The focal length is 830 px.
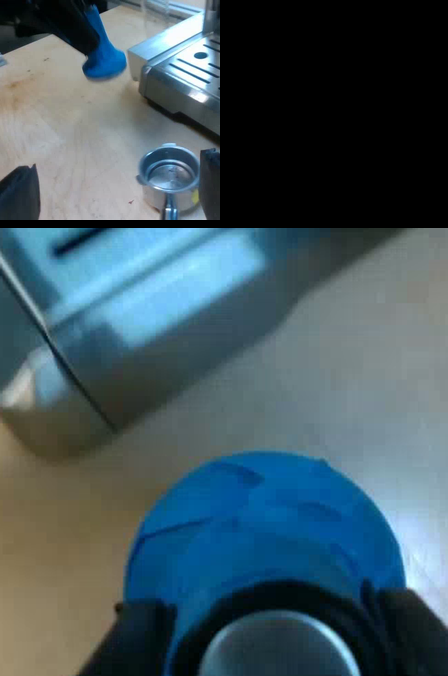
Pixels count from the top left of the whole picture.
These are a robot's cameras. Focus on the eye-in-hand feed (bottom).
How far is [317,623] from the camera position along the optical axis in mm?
87

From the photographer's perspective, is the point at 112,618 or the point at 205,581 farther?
the point at 112,618

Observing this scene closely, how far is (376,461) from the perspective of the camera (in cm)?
25.4

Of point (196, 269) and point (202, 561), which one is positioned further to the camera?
point (196, 269)

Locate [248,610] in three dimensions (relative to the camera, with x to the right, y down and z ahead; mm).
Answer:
(3, 17, 88)

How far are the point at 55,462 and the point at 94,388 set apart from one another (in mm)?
50

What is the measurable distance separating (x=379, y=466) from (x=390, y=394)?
0.076 ft

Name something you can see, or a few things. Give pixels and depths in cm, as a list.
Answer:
- brushed-steel espresso machine (137, 252): 20.4 cm

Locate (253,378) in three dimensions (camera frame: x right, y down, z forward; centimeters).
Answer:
(0.9, -2.3, 25.7)

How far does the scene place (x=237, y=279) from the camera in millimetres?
209

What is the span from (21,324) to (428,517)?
132 millimetres

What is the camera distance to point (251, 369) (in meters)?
0.257

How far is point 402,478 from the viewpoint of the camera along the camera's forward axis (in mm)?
253

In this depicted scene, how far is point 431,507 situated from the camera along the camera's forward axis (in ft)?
0.827

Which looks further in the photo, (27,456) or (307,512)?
(27,456)

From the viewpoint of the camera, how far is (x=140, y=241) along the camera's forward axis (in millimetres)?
204

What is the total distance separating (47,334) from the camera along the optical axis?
20.0 cm
